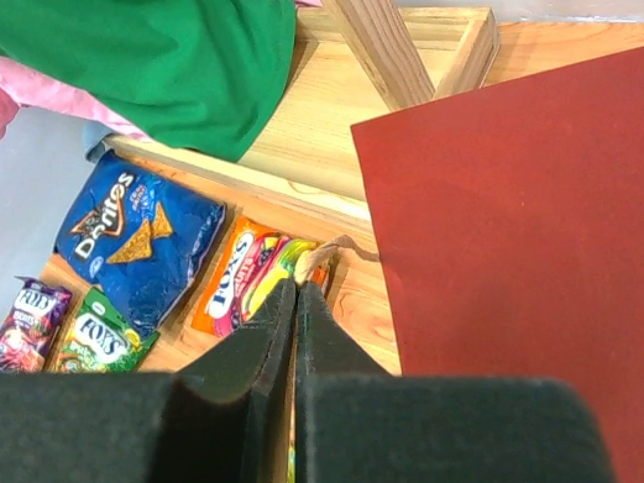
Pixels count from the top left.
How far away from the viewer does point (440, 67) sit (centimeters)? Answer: 50.4 cm
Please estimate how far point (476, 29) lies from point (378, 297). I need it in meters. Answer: 0.268 m
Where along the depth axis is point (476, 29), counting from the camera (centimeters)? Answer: 44.5 cm
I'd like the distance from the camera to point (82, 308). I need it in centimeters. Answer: 62.2 cm
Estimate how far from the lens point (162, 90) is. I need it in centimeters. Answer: 56.6 cm
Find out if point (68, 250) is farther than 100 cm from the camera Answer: nope
